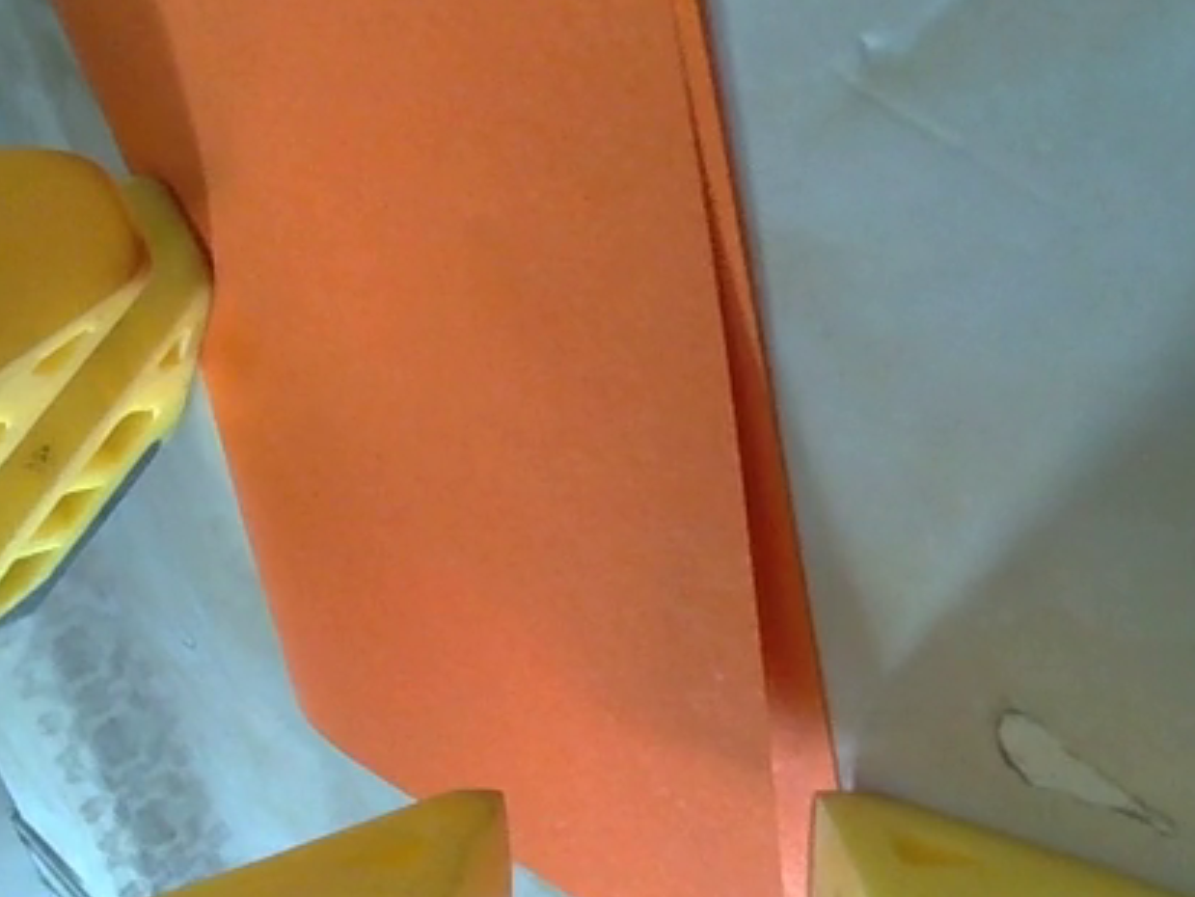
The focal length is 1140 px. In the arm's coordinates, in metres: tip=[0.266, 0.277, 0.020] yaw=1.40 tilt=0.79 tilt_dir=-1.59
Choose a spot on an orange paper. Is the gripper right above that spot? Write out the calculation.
Orange paper: pixel (452, 290)
Going straight down, the gripper lands at: (738, 781)
Offset right in the image: about -0.035 m
Offset up in the image: about 0.036 m
Image right, in the arm's axes = (cos(yaw), sin(yaw)) = (cos(1.40), sin(1.40)) = (0.170, 0.985)
Image up, in the arm's axes = (-sin(yaw), cos(yaw)) = (-0.985, 0.170)
Move = offset right * image right + offset up * image up = -0.035 * (0.170, 0.985) + 0.036 * (-0.985, 0.170) = (-0.041, -0.028) m
Goal = tip + move = (0.266, 0.277) + (-0.041, -0.028) = (0.225, 0.249) m
Distance to move = sqrt((-0.041)^2 + (-0.028)^2) = 0.050 m
Lined up (within 0.02 m)? 0.050 >= 0.02, so no
